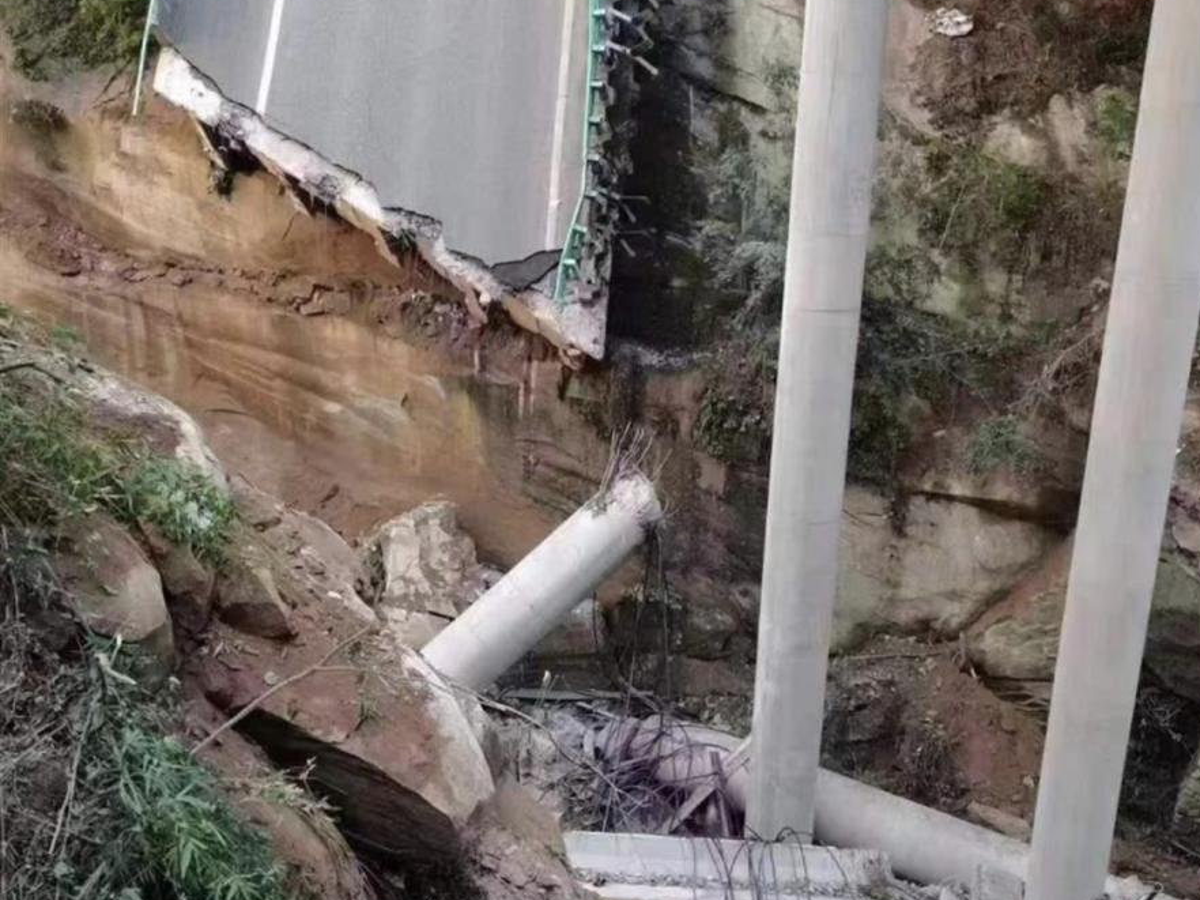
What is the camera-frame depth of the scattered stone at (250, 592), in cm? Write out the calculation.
Edges: (252, 557), (252, 635)
Actual size across the view ≈ 27.4 cm
Apparent size = 635 - 557 = 78 px
Focal length ≈ 1150 px
Distance = focal length * actual size / apparent size = 1150 * 27.4 / 78 = 404.0 cm
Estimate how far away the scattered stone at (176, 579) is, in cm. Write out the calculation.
Edges: (151, 526), (192, 636)
Actual size across the view ≈ 39.7 cm
Apparent size = sqrt((192 - 151)^2 + (636 - 526)^2) = 117 px
Distance = focal length * actual size / apparent size = 1150 * 39.7 / 117 = 390.2 cm
